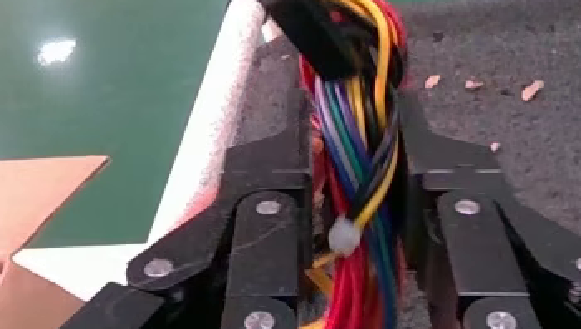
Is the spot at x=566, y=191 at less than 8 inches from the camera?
no
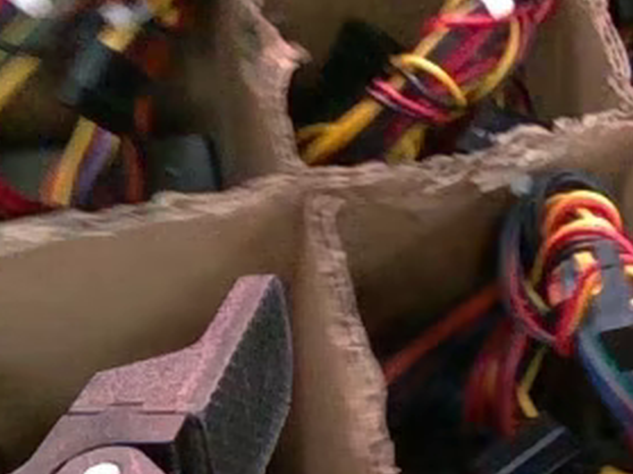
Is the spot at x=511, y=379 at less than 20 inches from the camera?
yes
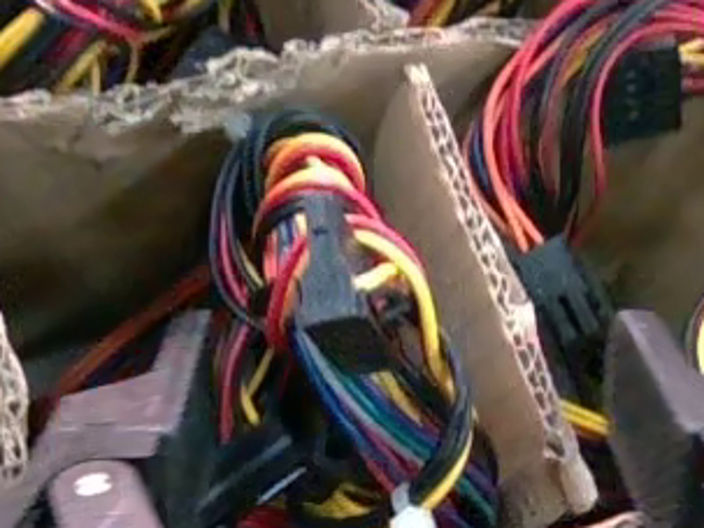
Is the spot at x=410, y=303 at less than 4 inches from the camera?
no
